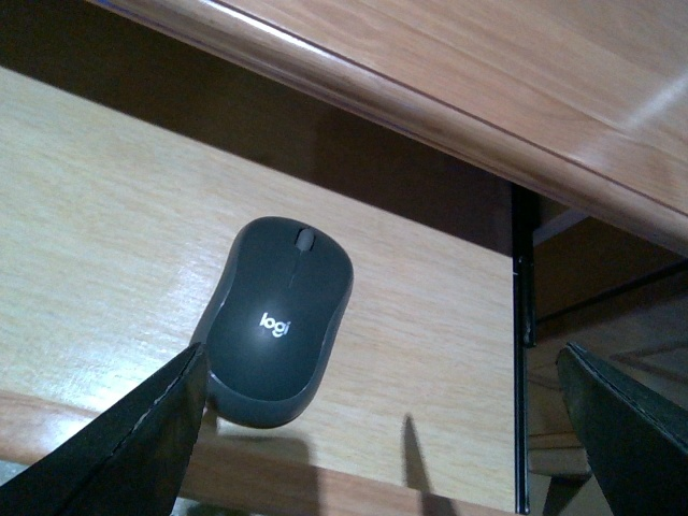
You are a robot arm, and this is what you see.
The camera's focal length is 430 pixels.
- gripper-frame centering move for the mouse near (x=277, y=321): 1.3 inches left, 1.2 inches down
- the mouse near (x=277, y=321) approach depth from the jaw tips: 2.1 inches
